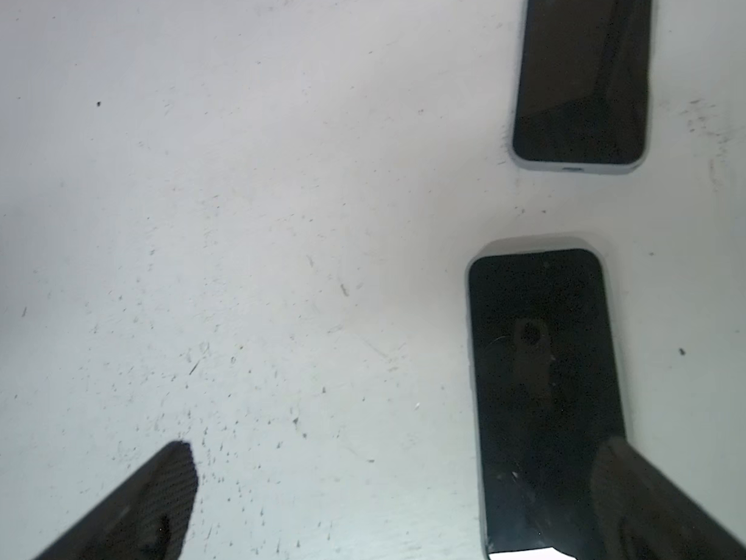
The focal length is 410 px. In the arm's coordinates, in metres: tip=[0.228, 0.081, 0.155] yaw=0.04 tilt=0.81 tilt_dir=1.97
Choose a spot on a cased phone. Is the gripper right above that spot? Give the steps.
Cased phone: at (543, 373)
Spot straight below the gripper: (482, 397)
Gap right in the image ≈ 0.032 m
Gap up in the image ≈ 0.012 m
Image right, in the arm's axes = (cos(yaw), sin(yaw)) = (cos(0.04), sin(0.04)) = (0.999, 0.040)
Image up, in the arm's axes = (-sin(yaw), cos(yaw)) = (-0.040, 0.999)
Move = gap right × image right + gap up × image up = 0.032 × (0.999, 0.040) + 0.012 × (-0.040, 0.999) = (0.031, 0.013) m
Goal = tip + move = (0.228, 0.081) + (0.031, 0.013) = (0.259, 0.094) m
Distance to move = √(0.031² + 0.013²) = 0.034 m
Lined up (within 0.02 m)? 0.034 ≥ 0.02, so no
